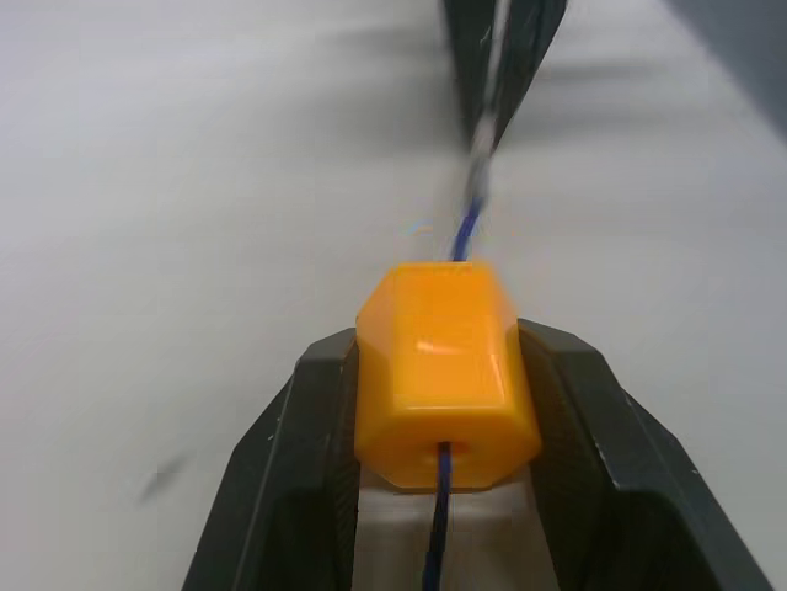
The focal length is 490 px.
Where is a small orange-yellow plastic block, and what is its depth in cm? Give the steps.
Location: (440, 376)
Edges: (359, 375), (524, 375)
Size in the image = 524 − 359 = 165 px
Real size ≈ 2.8 cm
Depth = focal length × real size / size in the image = 490 × 2.8 / 165 = 8.3 cm
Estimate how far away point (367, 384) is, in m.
0.082
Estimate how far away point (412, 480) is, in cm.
8.6
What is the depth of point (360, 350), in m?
0.088
